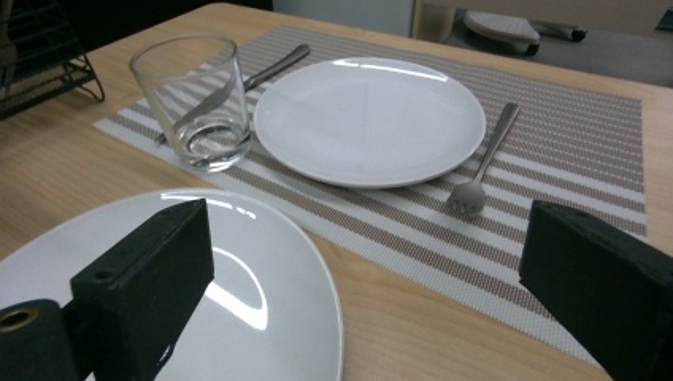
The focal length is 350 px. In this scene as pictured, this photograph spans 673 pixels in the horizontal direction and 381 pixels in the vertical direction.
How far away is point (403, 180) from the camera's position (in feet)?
0.80

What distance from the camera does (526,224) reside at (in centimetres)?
23.3

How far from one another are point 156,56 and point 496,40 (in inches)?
77.20

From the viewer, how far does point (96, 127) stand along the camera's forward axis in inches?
12.96

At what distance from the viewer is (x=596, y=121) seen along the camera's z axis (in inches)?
12.43

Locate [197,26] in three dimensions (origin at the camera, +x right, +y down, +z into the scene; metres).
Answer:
(-0.205, -0.245, 0.511)

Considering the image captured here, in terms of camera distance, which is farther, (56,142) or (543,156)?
(56,142)

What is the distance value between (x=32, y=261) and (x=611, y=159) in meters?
0.41

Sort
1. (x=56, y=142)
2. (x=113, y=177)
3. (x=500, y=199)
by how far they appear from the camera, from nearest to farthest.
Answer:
(x=500, y=199)
(x=113, y=177)
(x=56, y=142)

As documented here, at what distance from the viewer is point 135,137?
12.45 inches

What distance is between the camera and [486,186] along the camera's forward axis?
0.853 ft

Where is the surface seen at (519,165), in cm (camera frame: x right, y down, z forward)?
(14.8, -1.9, 27.5)

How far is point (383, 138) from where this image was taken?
299 millimetres

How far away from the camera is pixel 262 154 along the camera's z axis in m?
0.29

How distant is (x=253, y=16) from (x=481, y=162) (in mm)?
436

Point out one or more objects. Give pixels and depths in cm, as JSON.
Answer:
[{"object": "striped placemat", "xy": [573, 119], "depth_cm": 31.8}]

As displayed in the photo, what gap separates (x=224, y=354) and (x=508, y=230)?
0.623 feet

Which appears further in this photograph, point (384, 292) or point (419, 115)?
point (419, 115)
